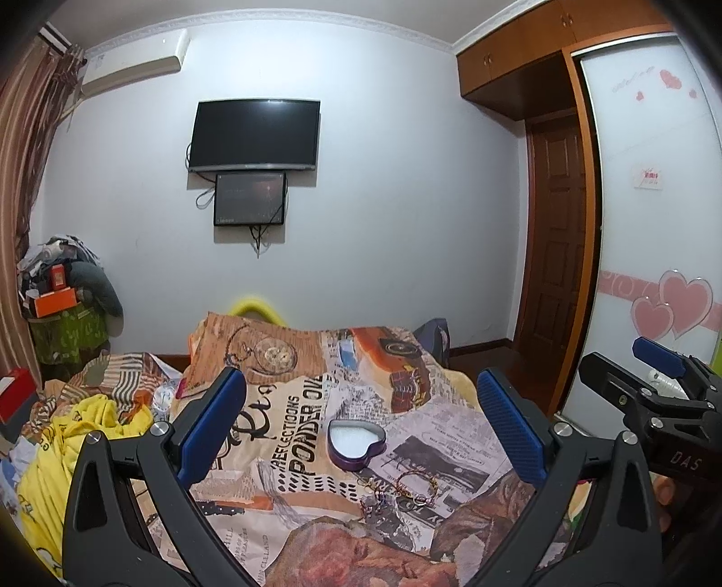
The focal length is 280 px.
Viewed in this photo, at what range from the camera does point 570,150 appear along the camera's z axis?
144.6 cm

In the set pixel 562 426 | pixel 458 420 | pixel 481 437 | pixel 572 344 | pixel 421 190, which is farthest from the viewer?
pixel 421 190

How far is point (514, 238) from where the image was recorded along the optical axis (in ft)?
6.844

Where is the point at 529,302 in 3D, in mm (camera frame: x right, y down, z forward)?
(1403, 99, 2036)

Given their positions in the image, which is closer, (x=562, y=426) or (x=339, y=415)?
(x=562, y=426)

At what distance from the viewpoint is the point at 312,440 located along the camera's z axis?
1.394 feet

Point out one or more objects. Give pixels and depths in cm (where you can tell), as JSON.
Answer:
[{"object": "orange box", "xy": [57, 303]}, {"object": "purple heart-shaped tin", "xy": [357, 444], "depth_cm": 41.7}, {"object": "TV", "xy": [254, 135], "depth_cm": 128.6}, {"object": "wardrobe door", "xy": [650, 226]}, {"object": "newspaper-print blanket", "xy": [288, 407], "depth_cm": 51.1}]

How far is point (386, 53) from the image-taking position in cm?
144.0

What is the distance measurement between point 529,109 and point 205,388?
2.610 metres

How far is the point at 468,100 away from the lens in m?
1.699

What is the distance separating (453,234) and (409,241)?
368 millimetres

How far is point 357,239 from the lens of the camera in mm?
1667

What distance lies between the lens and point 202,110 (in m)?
1.141

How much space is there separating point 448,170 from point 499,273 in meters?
0.942

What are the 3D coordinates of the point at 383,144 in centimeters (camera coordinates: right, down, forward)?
(13.3, -92.7, 158.8)

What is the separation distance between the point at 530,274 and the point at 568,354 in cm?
111.7

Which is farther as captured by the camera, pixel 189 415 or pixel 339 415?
pixel 339 415

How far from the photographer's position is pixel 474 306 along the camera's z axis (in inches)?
81.91
